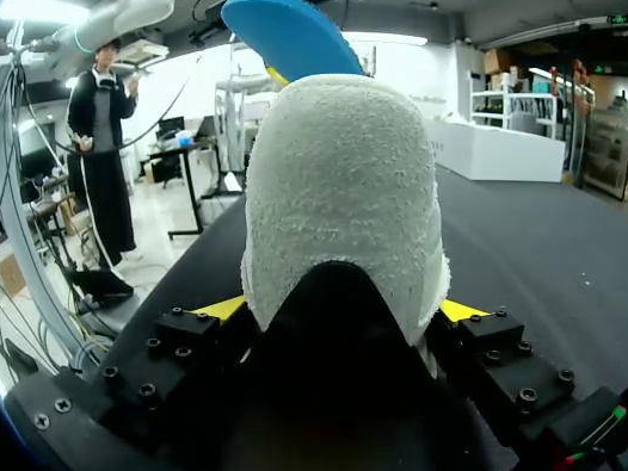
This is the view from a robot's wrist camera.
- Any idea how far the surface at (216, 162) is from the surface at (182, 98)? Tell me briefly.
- About 3.40 m.
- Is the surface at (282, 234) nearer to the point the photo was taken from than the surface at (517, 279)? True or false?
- true
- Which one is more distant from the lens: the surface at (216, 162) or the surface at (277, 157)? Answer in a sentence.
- The surface at (216, 162), it's more distant.
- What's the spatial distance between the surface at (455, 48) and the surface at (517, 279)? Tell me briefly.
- approx 5.57 m
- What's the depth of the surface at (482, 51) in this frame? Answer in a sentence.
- I'd estimate 3.30 m.
